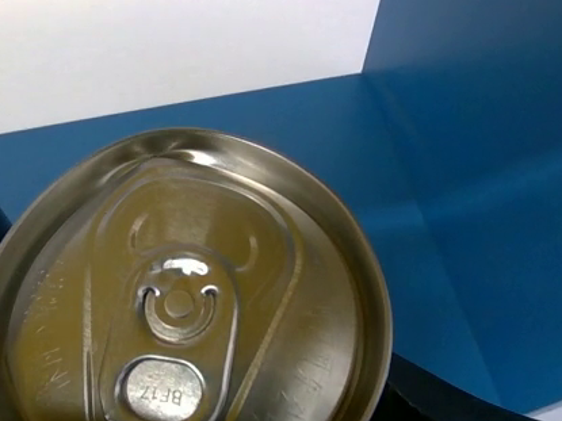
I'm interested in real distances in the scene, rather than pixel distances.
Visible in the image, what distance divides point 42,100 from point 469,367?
0.263 metres

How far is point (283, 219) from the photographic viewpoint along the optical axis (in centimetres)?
8.9

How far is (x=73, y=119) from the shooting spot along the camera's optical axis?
0.295 metres

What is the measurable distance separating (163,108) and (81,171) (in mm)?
216

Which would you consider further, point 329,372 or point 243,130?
point 243,130

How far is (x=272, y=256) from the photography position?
8.5cm

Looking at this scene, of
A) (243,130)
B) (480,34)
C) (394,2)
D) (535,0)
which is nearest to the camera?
(535,0)

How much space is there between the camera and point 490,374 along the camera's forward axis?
0.224 metres

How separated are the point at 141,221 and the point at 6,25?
1.026 ft

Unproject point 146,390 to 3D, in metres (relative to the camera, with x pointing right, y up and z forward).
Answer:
(-0.020, -0.026, 0.075)

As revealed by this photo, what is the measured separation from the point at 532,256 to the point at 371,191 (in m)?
0.098

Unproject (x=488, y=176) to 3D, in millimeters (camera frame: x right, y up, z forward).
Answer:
(76, 12, 206)

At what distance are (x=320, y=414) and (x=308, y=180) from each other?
3.8 centimetres

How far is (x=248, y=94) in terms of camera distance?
30.4cm

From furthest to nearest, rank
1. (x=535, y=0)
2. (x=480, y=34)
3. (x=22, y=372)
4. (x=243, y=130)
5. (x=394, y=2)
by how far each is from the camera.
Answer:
(x=243, y=130) > (x=394, y=2) > (x=480, y=34) > (x=535, y=0) > (x=22, y=372)

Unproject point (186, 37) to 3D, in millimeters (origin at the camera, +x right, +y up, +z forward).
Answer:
(-59, 107, 334)

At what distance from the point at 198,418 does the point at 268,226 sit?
32 mm

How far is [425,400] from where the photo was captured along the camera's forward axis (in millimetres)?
81

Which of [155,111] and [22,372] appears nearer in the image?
[22,372]

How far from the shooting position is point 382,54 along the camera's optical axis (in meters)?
0.282

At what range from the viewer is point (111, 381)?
7.5cm

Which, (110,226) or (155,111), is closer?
(110,226)

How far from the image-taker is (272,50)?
13.05 inches
